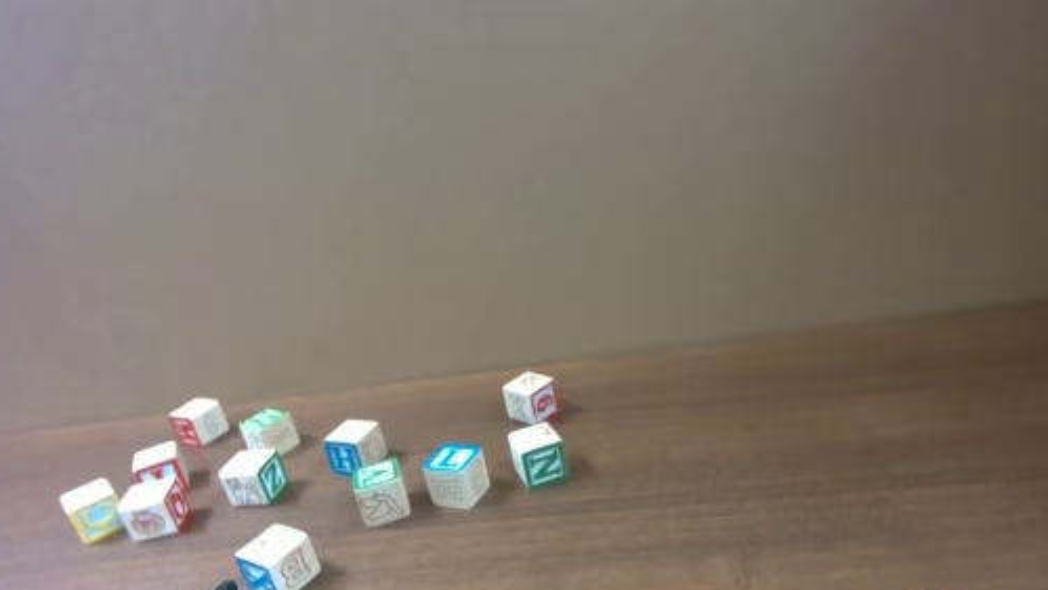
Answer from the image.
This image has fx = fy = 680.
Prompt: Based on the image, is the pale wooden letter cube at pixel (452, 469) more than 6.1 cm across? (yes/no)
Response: No

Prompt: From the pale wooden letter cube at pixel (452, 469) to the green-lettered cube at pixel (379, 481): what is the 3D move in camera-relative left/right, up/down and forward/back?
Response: Left 4.8 cm, down 0.9 cm and forward 0.2 cm

